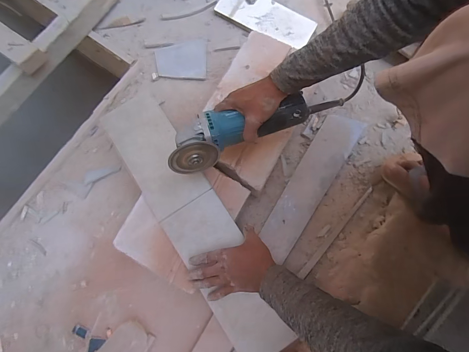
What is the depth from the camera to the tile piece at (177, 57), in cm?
73.9
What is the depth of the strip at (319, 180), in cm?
65.6
